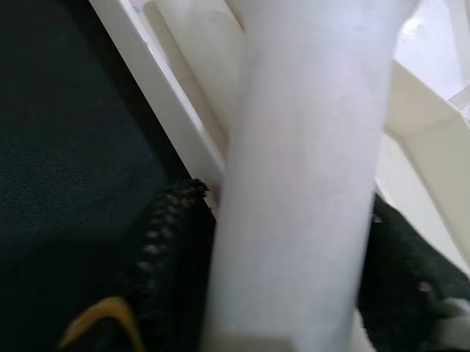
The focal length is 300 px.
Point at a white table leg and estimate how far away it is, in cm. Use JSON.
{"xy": [294, 184], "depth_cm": 6.1}
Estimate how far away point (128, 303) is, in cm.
5.5
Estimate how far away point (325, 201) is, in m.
0.062
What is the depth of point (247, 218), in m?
0.063
